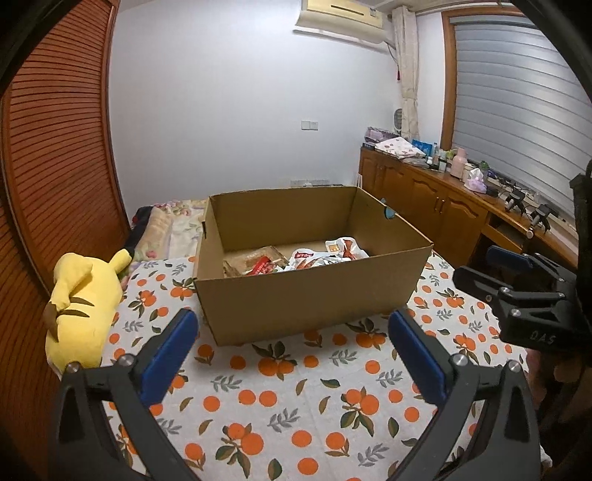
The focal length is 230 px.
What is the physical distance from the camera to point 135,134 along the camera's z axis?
151.3cm

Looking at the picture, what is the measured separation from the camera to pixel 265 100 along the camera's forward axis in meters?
1.741

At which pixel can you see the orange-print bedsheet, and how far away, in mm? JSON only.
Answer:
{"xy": [296, 407], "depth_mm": 210}

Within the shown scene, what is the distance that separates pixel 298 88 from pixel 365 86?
0.728 meters

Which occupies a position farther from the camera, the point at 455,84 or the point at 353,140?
the point at 353,140

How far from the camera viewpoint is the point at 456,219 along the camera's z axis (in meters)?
1.238

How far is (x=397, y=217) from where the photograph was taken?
34.9cm

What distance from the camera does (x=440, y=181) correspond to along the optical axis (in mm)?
1314

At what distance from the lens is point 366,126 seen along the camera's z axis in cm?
211.4

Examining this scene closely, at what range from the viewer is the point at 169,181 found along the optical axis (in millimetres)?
1876

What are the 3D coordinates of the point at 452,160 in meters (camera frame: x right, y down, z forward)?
(1.268, -0.680, 1.402)

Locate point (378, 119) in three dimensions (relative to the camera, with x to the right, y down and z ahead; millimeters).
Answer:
(925, -1375, 2084)

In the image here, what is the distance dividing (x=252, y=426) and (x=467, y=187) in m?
1.700

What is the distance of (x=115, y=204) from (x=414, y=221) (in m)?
2.079

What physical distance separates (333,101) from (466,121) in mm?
1285

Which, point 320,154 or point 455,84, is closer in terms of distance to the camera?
point 455,84

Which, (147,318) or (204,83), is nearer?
(147,318)

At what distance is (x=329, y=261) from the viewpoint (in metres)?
0.400
